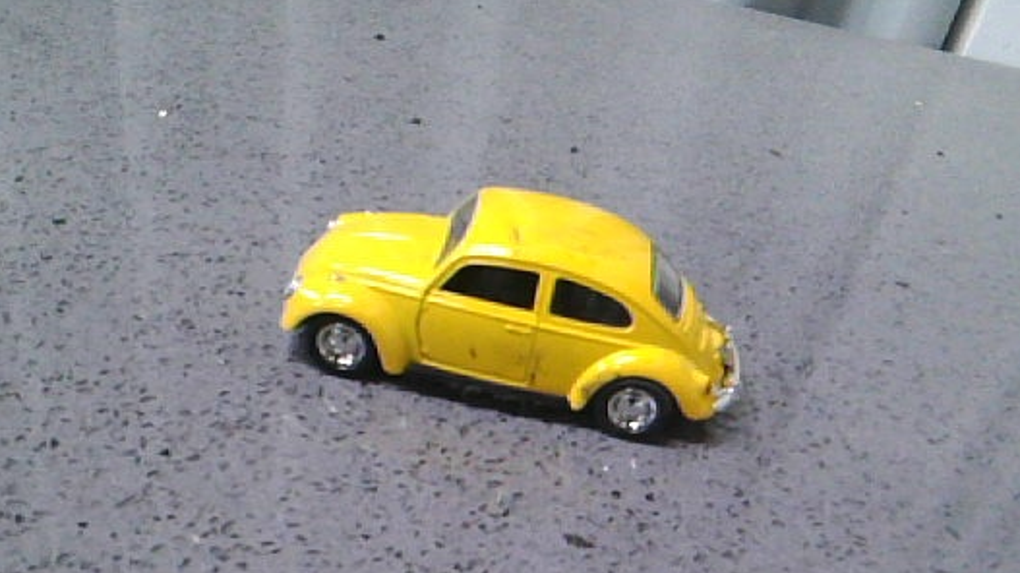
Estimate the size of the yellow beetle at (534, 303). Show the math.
True size ≈ 10.4 cm
Endpoints: (304, 253), (735, 347)
Apparent size = √((735 - 304)² + (347 - 253)²) = 441 px
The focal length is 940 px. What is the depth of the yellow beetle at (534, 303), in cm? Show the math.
Distance from the camera = focal length × true size / apparent size = 940 × 10.4 / 441 = 22.2 cm
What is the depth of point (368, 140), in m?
0.33
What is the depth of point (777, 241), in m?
0.32
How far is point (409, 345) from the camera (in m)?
0.21
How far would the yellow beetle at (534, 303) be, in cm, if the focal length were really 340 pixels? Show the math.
Distance from the camera = focal length × true size / apparent size = 340 × 10.4 / 441 = 8.0 cm
